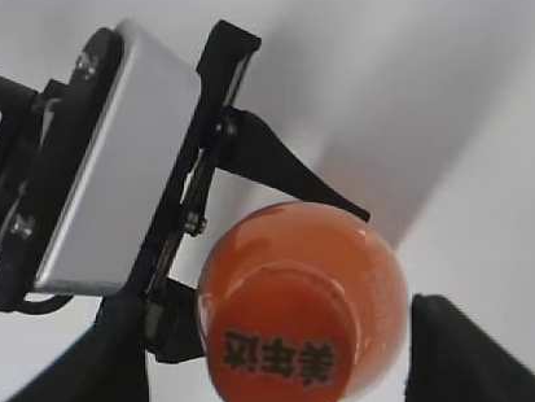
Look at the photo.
How far back from the lens is the cap at (276, 352)?
A. 15mm
B. 30mm
C. 119mm
D. 60mm
C. 119mm
